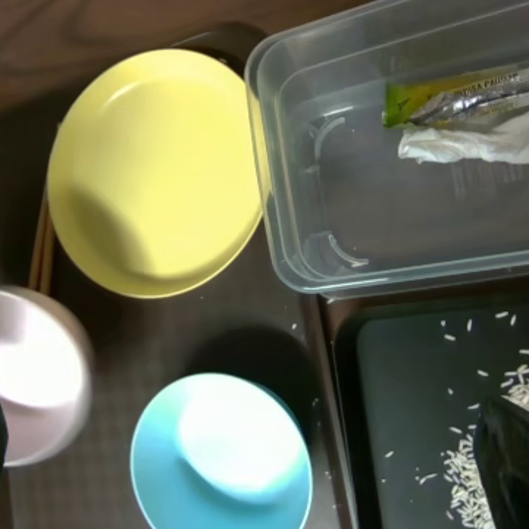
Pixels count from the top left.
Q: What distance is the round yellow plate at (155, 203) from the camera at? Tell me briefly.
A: Somewhere near 0.371 metres.
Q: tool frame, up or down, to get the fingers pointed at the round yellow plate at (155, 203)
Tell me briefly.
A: Shift down.
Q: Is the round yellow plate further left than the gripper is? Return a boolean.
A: true
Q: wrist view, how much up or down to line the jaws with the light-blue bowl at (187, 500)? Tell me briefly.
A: Just 0.215 metres down.
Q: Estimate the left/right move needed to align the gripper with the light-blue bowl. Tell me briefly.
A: Something like 0.033 metres left.
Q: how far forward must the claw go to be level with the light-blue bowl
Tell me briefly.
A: Roughly 0.159 metres.
